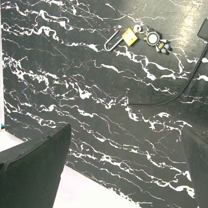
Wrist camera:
Please estimate the fingertips' distance from the small brass padlock at pixel (131, 37). -> 11.6 inches, roughly.
